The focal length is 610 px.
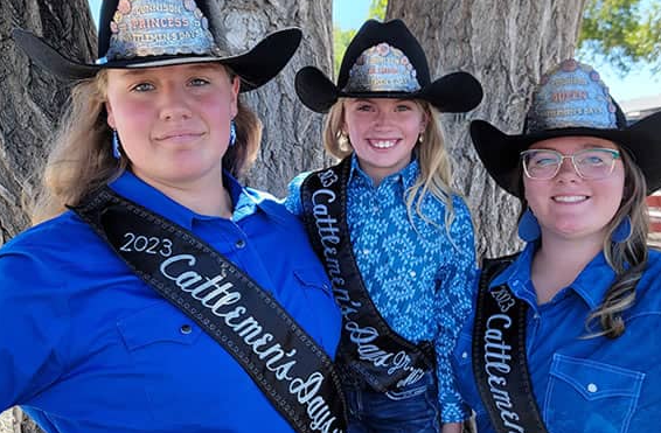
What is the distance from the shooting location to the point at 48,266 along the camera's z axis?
144cm

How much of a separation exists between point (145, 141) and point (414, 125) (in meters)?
1.18

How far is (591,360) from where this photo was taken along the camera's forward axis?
172 cm

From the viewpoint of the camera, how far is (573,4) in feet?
10.7

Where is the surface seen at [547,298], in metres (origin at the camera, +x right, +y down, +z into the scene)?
(0.69, 0.26, 1.93)

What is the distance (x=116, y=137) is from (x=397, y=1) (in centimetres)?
214

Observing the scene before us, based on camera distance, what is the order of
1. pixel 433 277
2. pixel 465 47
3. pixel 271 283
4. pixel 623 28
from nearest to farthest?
pixel 271 283 < pixel 433 277 < pixel 465 47 < pixel 623 28

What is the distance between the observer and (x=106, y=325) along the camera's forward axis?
57.6 inches

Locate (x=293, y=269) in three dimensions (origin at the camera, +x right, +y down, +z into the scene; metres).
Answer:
(-0.11, 0.16, 1.88)

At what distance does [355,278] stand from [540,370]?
0.81 metres

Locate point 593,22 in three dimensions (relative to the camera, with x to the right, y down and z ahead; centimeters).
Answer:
(1076, -791, 2485)

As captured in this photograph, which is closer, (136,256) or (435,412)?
(136,256)

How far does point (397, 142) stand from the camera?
97.4 inches

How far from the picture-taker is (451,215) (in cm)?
244

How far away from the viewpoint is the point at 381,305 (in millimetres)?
2411

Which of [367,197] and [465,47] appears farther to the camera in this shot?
[465,47]

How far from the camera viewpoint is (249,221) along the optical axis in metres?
1.94

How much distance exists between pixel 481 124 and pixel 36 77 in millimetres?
1976

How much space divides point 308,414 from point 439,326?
89 cm

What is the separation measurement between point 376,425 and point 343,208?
887 millimetres

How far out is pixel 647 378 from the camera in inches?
64.4

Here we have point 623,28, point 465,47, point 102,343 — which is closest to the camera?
point 102,343

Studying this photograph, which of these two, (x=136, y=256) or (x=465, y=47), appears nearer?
(x=136, y=256)
